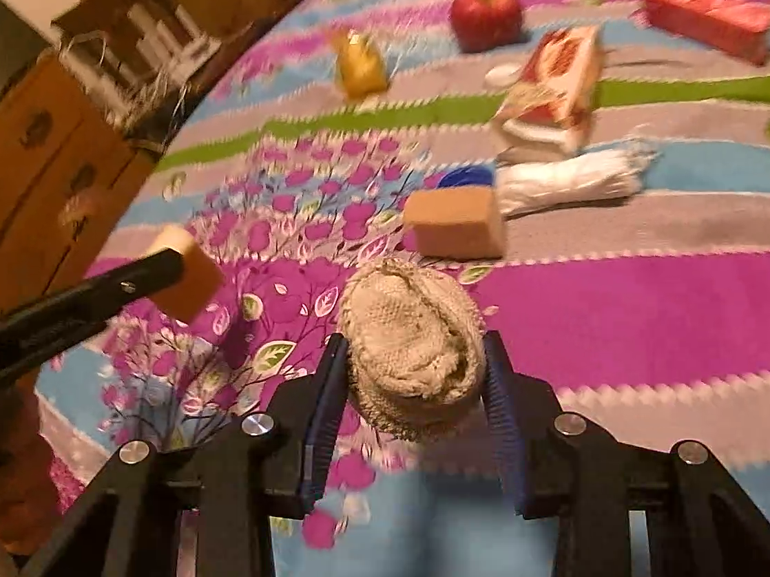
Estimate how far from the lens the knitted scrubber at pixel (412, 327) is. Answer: 11.5 centimetres.
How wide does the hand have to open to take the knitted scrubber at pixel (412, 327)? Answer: 3.7 centimetres.
